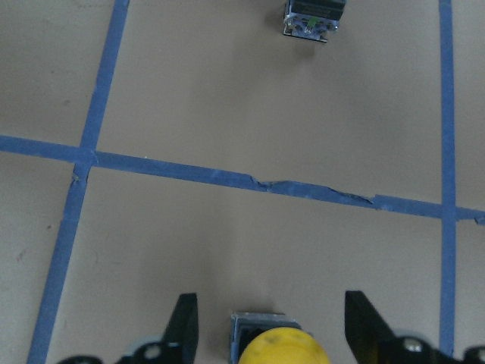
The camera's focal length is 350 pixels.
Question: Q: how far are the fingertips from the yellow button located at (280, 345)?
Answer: Distance is 2.9 centimetres.

